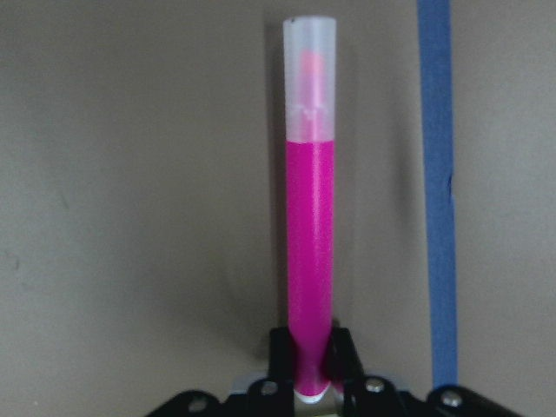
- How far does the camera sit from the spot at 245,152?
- ~139 millimetres
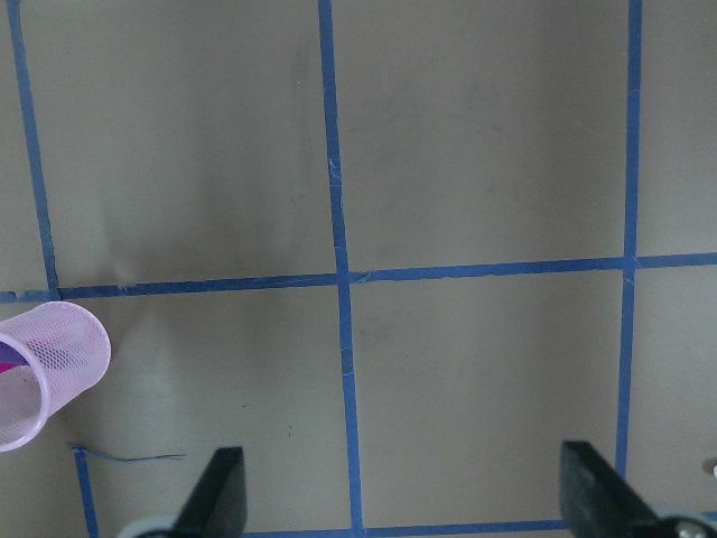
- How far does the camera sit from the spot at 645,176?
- ~422 millimetres
